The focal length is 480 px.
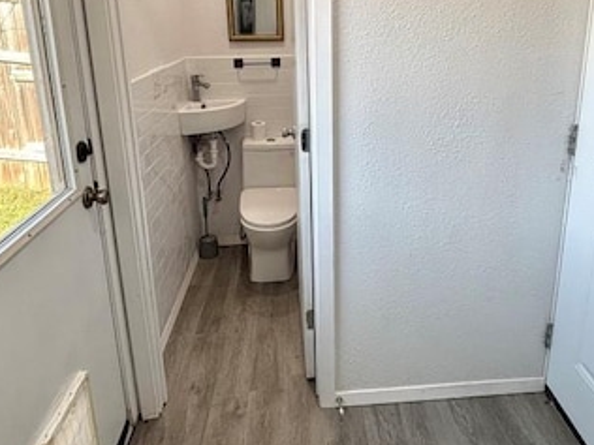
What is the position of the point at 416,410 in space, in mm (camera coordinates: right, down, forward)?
(464, 685, 1933)

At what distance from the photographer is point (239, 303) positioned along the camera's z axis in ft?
8.59

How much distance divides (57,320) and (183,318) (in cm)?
121

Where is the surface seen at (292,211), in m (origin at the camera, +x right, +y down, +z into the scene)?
(-0.01, -0.08, 2.52)

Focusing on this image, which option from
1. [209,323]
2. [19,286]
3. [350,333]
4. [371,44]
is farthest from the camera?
[209,323]

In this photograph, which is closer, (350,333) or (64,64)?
(64,64)

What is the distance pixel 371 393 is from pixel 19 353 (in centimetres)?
124

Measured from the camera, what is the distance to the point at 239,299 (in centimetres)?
265

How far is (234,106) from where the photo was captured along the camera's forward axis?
269cm

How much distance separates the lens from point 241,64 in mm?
2769

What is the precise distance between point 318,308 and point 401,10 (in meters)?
1.07

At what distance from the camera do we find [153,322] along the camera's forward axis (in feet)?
6.08

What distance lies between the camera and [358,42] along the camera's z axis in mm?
1401

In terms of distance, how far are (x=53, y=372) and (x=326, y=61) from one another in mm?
1104

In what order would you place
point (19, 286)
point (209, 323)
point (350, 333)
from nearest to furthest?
point (19, 286), point (350, 333), point (209, 323)

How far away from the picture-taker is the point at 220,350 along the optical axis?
229 centimetres

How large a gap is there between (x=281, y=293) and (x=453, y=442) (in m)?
1.15

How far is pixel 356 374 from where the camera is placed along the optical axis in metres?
1.92

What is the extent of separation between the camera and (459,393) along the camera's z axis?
6.41 ft

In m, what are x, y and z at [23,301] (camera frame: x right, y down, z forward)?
(-0.61, 0.16, 1.17)

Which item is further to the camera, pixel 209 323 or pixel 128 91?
pixel 209 323

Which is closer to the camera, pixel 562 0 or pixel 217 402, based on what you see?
pixel 562 0

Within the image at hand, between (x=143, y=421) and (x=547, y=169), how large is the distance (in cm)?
172
